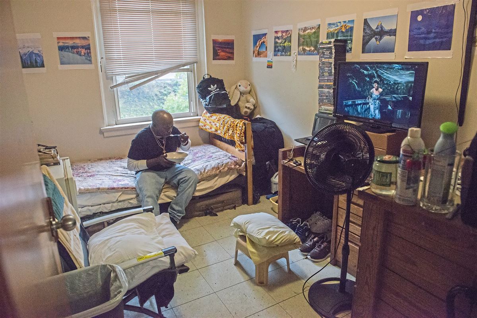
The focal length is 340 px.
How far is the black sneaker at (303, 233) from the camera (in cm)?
272.7
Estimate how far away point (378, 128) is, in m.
2.256
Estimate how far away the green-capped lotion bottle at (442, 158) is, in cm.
109.9
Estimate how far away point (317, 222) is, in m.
2.674
